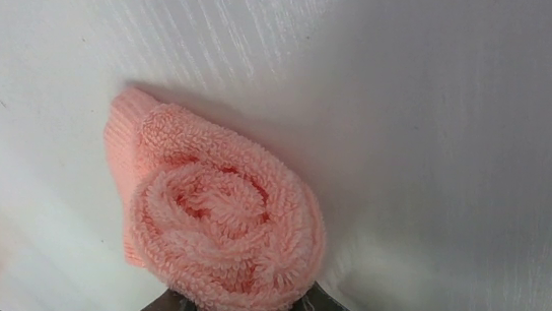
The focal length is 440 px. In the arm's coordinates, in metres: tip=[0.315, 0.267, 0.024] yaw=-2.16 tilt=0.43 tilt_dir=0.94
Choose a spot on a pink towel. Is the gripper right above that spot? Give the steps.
Pink towel: pixel (225, 235)
Where the gripper would land: (271, 220)
Error right in the picture ≈ -0.001 m
Error up in the picture ≈ 0.029 m, ignoring height (the point only appears below the landing spot because of the viewpoint)
Picture right, in the arm's axes = (cos(yaw), sin(yaw)) = (cos(-2.16), sin(-2.16)) = (-0.556, -0.831)
Picture up, in the arm's axes = (-sin(yaw), cos(yaw)) = (0.831, -0.556)
Move = error right × picture right + error up × picture up = -0.001 × (-0.556, -0.831) + 0.029 × (0.831, -0.556) = (0.025, -0.015) m
Target = tip + move = (0.315, 0.267) + (0.025, -0.015) = (0.340, 0.252) m
Distance to move = √(0.025² + (-0.015)²) = 0.029 m
Lined up (within 0.02 m)? 0.029 ≥ 0.02, so no
